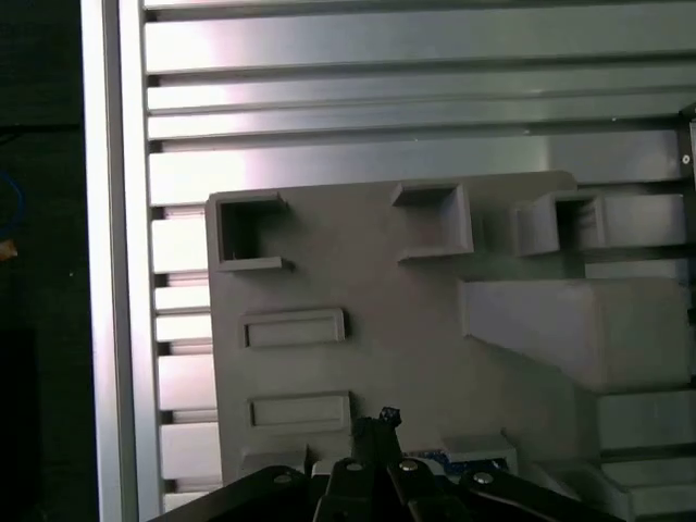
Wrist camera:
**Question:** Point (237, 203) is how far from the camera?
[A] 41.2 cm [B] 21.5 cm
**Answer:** B

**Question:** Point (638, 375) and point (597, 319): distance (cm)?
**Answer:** 1.7 cm

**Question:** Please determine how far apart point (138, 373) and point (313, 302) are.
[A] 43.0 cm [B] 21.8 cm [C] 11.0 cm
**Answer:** C

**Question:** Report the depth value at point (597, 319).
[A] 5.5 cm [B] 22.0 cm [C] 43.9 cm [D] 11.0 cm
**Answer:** D

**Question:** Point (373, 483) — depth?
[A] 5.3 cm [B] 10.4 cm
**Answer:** B

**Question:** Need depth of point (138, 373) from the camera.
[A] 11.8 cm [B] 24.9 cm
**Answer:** B

